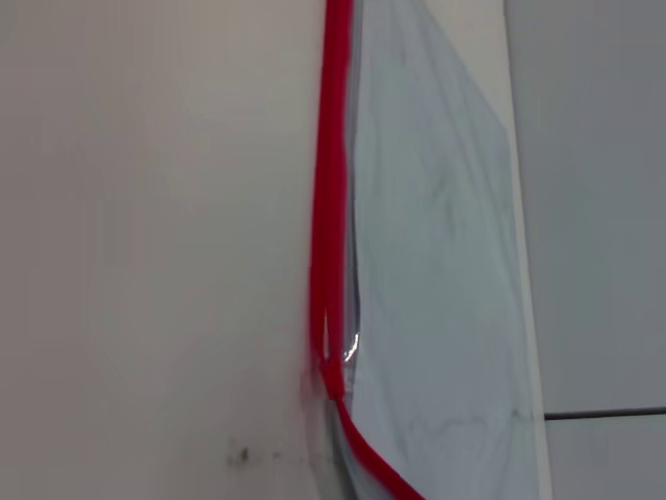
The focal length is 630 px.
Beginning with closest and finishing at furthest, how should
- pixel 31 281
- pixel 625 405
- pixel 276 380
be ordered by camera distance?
pixel 31 281
pixel 276 380
pixel 625 405

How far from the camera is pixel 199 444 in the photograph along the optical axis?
15.3 cm

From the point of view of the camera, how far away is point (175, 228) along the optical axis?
158 mm

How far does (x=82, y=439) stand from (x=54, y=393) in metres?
0.011

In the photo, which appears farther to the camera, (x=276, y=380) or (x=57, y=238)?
(x=276, y=380)

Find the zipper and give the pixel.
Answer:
(331, 208)

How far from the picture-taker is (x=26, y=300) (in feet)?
0.404

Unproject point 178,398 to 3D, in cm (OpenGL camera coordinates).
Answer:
(-3.8, -3.5, -15.0)

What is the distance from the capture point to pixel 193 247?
16.2cm

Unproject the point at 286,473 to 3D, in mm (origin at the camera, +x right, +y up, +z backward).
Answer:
(-15, -63, -179)

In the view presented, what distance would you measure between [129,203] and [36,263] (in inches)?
1.09

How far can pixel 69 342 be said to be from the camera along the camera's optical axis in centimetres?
12.9

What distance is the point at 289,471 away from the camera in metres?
0.180

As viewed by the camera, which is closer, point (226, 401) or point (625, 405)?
point (226, 401)

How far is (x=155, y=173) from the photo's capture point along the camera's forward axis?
15.5 centimetres

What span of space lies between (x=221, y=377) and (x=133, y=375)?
2.8cm

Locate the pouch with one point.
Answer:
[436,260]

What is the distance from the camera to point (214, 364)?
16.2cm

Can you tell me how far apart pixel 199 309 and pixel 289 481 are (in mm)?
58
